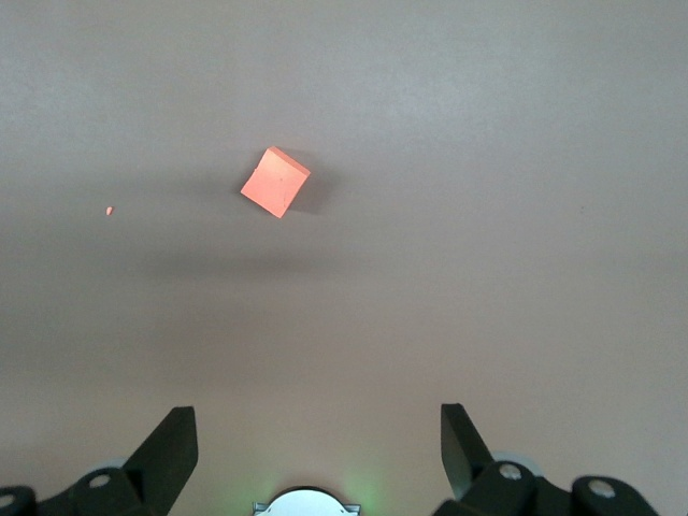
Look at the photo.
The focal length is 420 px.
What's the as-the-crow-flies distance from the tiny orange crumb seen at (x=109, y=211) to the orange block seen at (x=275, y=182) (centimeters)? Roughly is fine.
=> 26 centimetres
Estimate the true distance between the point at (x=512, y=275) and the point at (x=323, y=339). (in centimeters) Roughly is fine.
=> 29 centimetres
Estimate how far from the lens the point at (x=323, y=339) is. (in centimeters) Roughly is fine.
=> 63 centimetres
